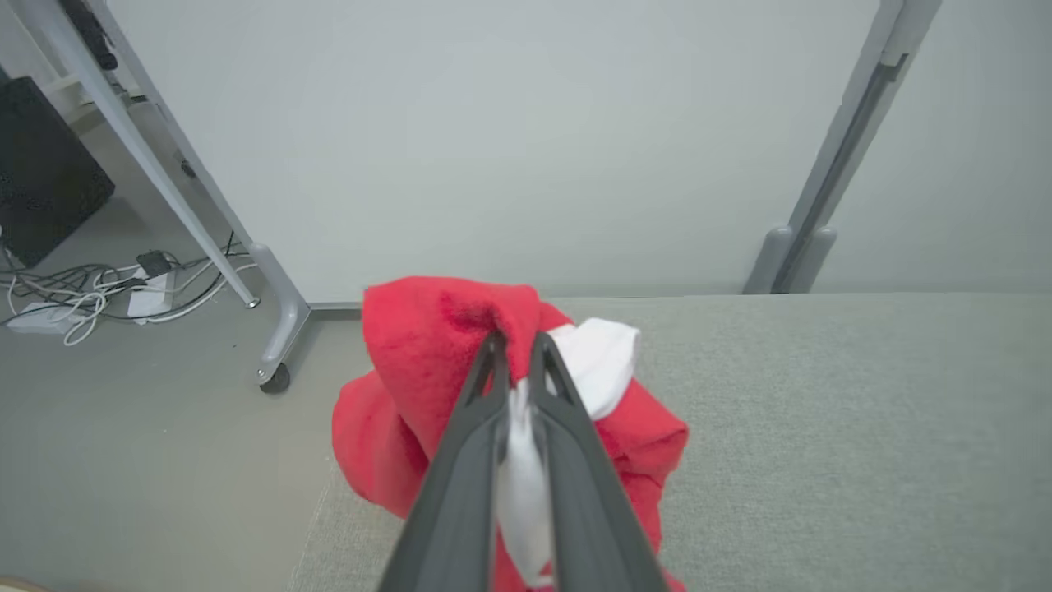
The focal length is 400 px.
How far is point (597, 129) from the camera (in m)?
0.56
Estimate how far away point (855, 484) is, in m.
0.25
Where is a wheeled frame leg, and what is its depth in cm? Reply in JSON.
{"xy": [272, 375], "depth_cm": 79.5}
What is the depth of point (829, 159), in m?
0.57
